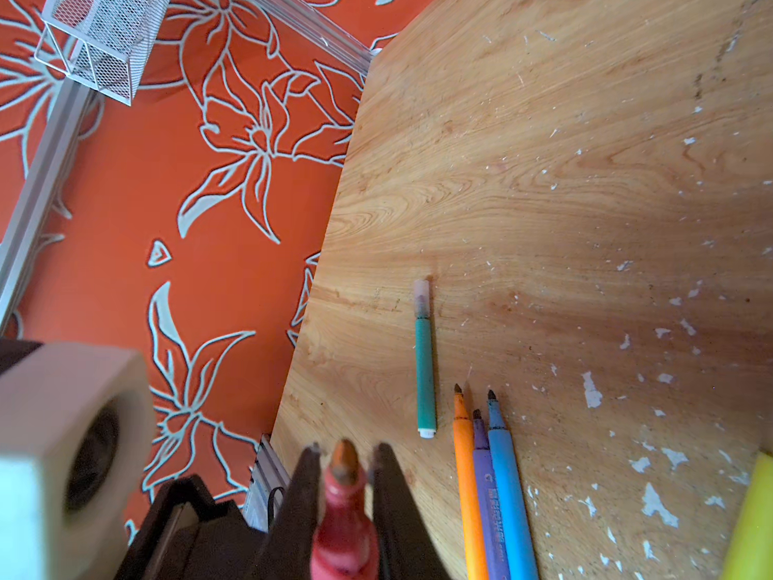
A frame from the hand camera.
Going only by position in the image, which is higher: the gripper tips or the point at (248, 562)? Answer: the gripper tips
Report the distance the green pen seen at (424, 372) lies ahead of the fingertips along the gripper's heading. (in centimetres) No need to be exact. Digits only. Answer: 18
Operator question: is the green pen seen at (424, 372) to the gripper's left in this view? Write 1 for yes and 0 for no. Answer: 0
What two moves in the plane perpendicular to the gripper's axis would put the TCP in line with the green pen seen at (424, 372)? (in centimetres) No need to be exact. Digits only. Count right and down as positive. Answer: (7, 14)
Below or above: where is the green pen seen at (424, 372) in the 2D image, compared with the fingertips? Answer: above
